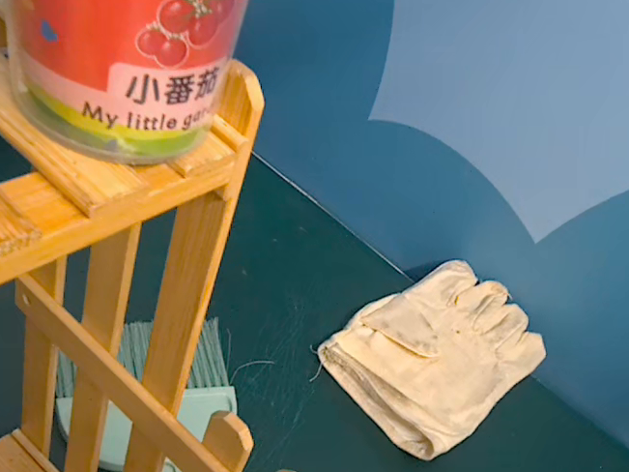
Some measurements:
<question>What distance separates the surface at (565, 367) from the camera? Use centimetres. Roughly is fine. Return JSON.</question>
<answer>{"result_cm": 62}</answer>
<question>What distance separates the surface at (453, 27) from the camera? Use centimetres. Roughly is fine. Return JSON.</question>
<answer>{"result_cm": 58}</answer>
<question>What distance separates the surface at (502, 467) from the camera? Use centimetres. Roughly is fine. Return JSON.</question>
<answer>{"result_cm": 50}</answer>
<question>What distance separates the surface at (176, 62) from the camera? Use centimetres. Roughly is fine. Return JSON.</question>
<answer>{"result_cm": 16}</answer>
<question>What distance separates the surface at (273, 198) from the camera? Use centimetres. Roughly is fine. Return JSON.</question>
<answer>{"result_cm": 64}</answer>
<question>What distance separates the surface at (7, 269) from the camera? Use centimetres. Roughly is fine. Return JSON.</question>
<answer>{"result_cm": 15}</answer>
